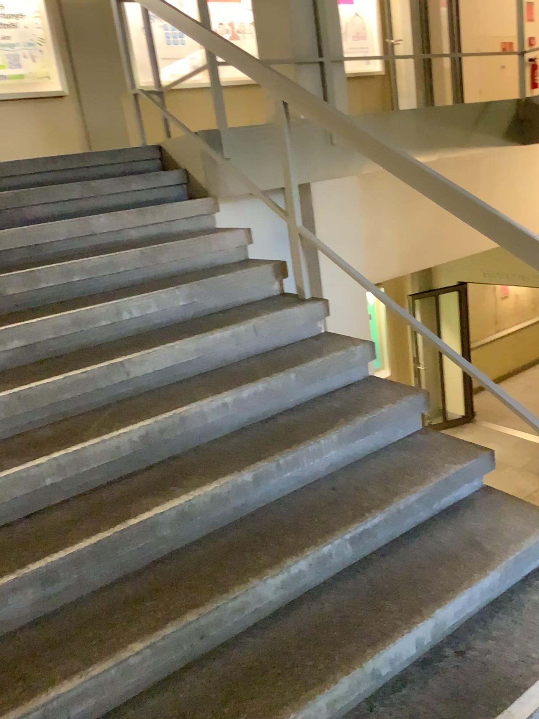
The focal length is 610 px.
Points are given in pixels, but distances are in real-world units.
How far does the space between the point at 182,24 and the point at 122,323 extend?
1.54m

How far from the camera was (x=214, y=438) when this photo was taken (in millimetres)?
2262

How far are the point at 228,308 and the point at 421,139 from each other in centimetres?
234

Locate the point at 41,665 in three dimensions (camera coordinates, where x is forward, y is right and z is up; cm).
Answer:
(150, -56, -75)

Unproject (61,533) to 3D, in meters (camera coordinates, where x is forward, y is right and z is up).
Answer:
(1.76, -0.59, -0.50)

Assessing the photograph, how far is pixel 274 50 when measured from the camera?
148 inches

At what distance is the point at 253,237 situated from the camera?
3986mm

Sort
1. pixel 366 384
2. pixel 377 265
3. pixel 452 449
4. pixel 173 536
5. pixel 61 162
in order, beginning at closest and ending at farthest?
1. pixel 173 536
2. pixel 452 449
3. pixel 366 384
4. pixel 61 162
5. pixel 377 265

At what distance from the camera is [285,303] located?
9.15 feet

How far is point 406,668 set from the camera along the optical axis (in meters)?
1.73

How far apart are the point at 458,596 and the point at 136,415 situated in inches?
46.8

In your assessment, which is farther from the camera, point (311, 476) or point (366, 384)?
point (366, 384)

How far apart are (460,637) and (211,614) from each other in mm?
761

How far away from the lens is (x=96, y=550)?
1733 mm

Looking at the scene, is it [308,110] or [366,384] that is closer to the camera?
[308,110]

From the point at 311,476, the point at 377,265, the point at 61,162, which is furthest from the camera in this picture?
the point at 377,265

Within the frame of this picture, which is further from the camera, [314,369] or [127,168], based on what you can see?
[127,168]

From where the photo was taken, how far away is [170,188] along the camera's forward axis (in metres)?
3.39

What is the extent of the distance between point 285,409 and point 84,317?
892 mm

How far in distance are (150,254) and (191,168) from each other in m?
0.80

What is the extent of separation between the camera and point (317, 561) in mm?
1853

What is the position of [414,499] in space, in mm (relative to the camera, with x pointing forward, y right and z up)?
(2064, 489, -467)

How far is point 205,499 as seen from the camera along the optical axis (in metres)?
1.91
